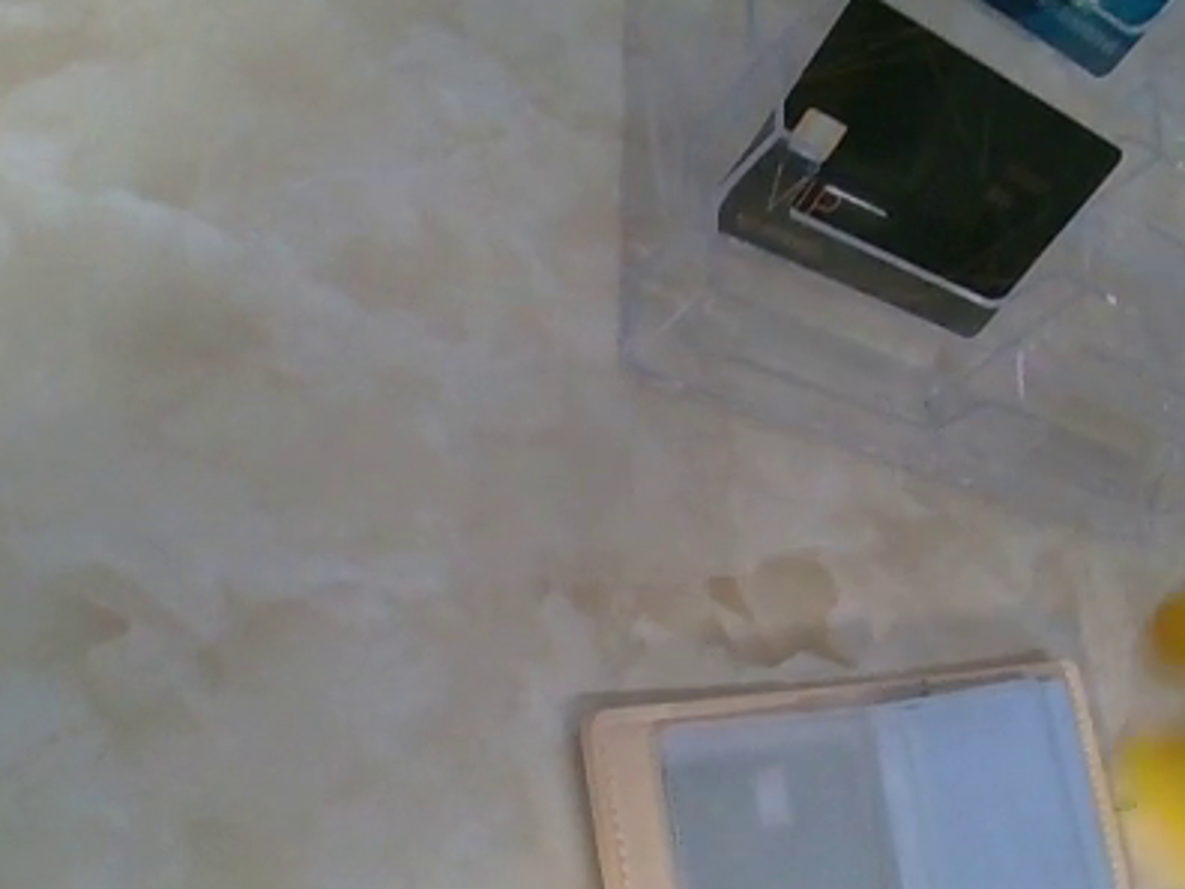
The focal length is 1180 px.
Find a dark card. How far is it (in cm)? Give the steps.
Location: (920, 178)
Edge pixels: (853, 286), (986, 69)
Size in pixels = sqrt((986 - 853)**2 + (286 - 69)**2) = 255 px
True size ~ 5.2 cm
Distance = focal length * true size / size in pixels = 1180 * 5.2 / 255 = 24.1 cm
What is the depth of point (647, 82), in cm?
28.9
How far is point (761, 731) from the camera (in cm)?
25.2
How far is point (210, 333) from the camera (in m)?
0.208
